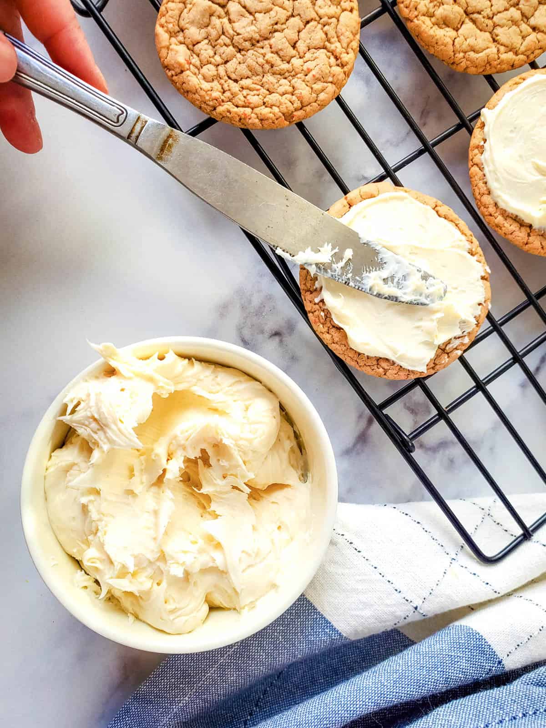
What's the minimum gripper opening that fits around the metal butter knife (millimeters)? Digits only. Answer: 17
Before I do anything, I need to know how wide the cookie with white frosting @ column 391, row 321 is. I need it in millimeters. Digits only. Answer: 67
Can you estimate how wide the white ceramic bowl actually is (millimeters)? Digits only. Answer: 106
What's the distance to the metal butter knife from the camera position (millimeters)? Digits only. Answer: 348
